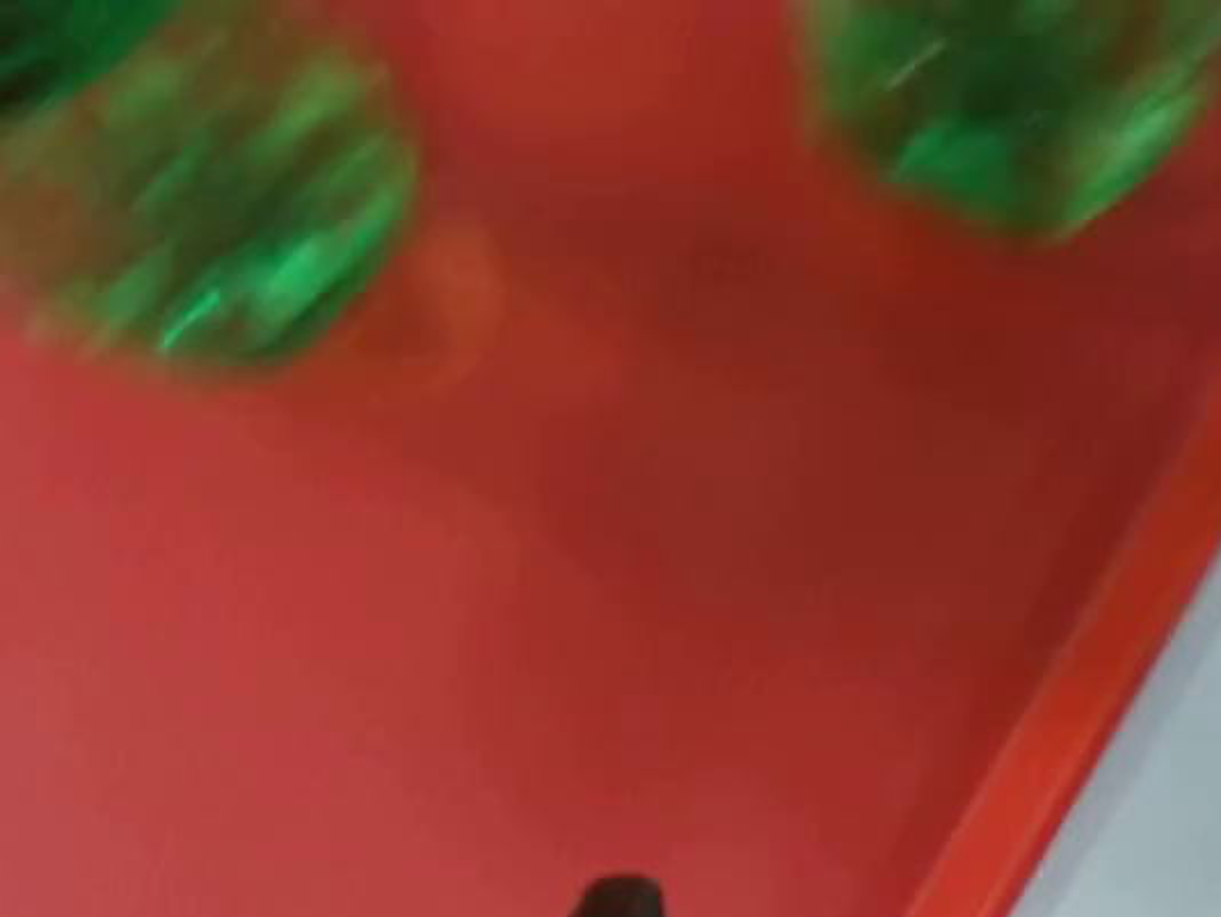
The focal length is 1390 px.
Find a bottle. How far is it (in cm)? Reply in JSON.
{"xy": [1018, 113], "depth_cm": 21.3}
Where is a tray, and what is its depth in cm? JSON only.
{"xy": [769, 588], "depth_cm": 22.5}
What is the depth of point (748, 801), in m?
0.222
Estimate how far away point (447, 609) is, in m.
0.223
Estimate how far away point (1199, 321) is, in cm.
23.1
